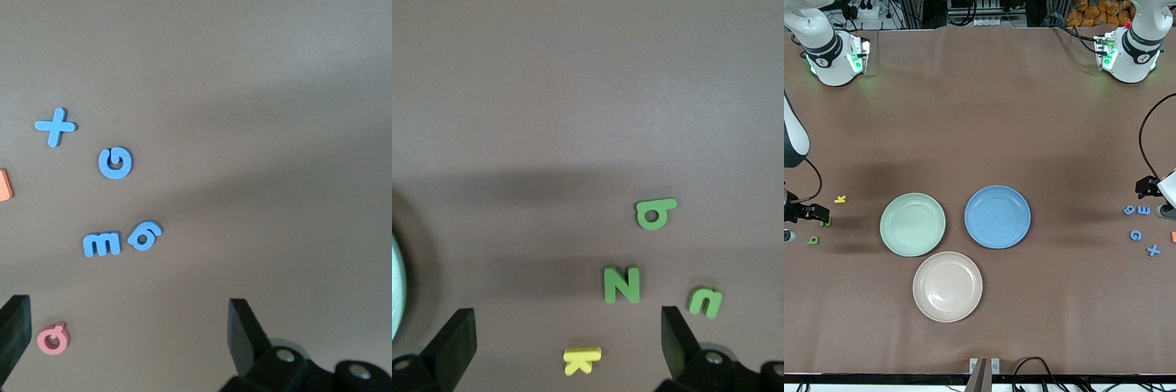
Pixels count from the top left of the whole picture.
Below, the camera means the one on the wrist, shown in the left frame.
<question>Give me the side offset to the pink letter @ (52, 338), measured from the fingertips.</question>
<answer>3.9 inches to the left</answer>
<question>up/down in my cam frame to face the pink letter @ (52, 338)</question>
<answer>Down</answer>
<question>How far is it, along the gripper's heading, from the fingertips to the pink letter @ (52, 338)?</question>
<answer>Approximately 7.6 inches</answer>
